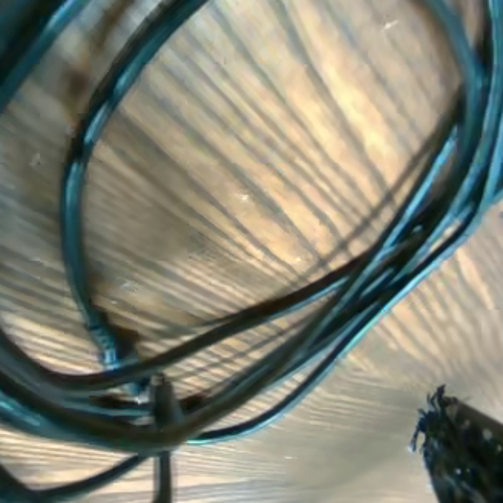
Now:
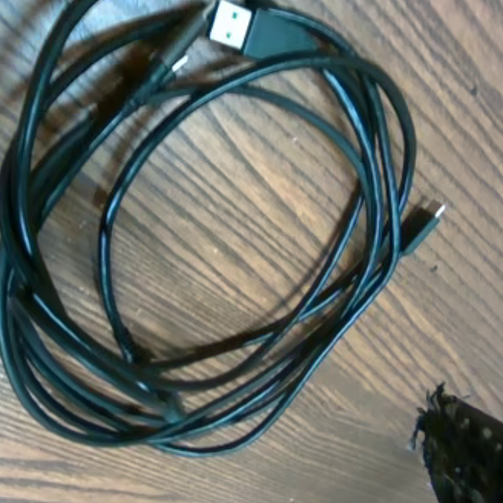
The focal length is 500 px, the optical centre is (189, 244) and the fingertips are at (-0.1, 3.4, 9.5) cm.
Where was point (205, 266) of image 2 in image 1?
[225, 221]
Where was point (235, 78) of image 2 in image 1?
out of view
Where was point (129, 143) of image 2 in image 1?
[120, 20]
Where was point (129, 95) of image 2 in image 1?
out of view
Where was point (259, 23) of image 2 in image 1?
out of view
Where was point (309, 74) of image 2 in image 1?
out of view
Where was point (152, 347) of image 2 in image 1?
[142, 327]
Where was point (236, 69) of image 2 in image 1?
out of view
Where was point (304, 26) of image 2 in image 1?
out of view
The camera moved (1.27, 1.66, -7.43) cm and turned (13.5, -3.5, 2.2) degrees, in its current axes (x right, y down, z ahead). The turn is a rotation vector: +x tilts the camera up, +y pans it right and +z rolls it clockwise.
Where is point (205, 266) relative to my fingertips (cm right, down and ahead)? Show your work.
Match in image 1: (225, 221)
Lens distortion: small
Corrected for the turn = (225, 221) rotated by (-13.5, 3.5, -2.2) degrees = (258, 338)
Shift in y = 338 - 266 = 72 px
Pixels from centre = 338 - 244 = 94 px
Depth = (focal length * move down - pixels from centre * move ahead) / shift = (500 * 1.66 - 94 * (-7.43)) / 72 = (830 - (-698.42)) / 72 = 1528.42 / 72 = 21.2 cm
Right of the camera = (x - centre x) * depth / focal length = (205 - 189) * 21.2 / 500 = 0.7 cm
Down from the camera = (y - centre y) * depth / focal length = (266 - 244) * 21.2 / 500 = 0.9 cm
Offset = (right, down, depth) - fingertips = (0.7, 0.9, 21.2) - (-0.1, 3.4, 9.5) = (0.8, -2.5, 11.7) cm
Would the fingertips close on that exact spot? no
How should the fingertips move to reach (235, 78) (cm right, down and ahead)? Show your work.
Match in image 1: out of view, so can't triangulate
Estimated depth: about 17.7 cm
Right of the camera = (x - centre x) * depth / focal length = (235 - 189) * 17.7 / 500 = 1.6 cm
Down from the camera = (y - centre y) * depth / focal length = (78 - 244) * 17.7 / 500 = -5.9 cm
Offset = (right, down, depth) - fingertips = (1.6, -5.9, 17.7) - (-0.1, 3.4, 9.5) = (1.7, -9.3, 8.2) cm
Would the fingertips close on that exact spot? no
